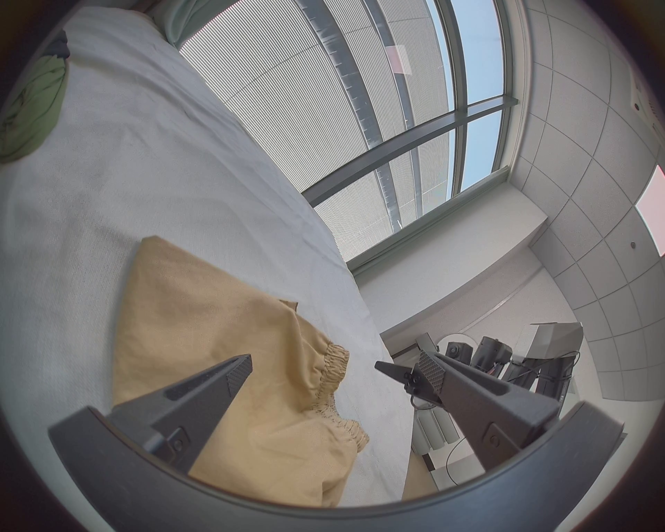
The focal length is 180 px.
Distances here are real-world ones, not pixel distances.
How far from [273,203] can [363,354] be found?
53.2 centimetres

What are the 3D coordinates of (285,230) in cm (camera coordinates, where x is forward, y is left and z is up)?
(48.6, 13.1, 10.1)

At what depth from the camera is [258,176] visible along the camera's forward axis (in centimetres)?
51.9

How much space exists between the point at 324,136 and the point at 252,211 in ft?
3.477

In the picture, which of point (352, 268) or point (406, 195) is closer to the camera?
point (406, 195)

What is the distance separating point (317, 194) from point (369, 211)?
57.7 centimetres

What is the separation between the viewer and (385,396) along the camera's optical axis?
0.458 metres

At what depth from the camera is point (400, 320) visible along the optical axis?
1.821 m

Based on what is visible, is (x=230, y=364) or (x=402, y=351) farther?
(x=402, y=351)

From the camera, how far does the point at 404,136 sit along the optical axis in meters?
1.191

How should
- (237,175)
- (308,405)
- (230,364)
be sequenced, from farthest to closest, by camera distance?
(237,175), (308,405), (230,364)

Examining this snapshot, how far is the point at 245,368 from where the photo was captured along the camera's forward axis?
82 millimetres

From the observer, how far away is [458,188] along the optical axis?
188.3 cm

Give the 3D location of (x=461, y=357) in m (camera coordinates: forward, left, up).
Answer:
(0.198, -0.178, -0.125)

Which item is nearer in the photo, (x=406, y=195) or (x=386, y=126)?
(x=386, y=126)

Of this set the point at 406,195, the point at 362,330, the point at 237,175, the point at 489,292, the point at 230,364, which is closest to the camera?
the point at 230,364

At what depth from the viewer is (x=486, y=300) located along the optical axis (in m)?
2.019

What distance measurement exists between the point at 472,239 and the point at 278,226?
2183 mm

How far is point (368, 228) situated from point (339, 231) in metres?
0.335

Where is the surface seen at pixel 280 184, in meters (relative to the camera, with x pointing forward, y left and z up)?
(0.766, 0.240, 0.381)

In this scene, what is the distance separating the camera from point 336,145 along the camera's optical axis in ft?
3.796

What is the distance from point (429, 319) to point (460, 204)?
1548 millimetres

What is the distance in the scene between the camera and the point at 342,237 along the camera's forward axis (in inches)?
70.70
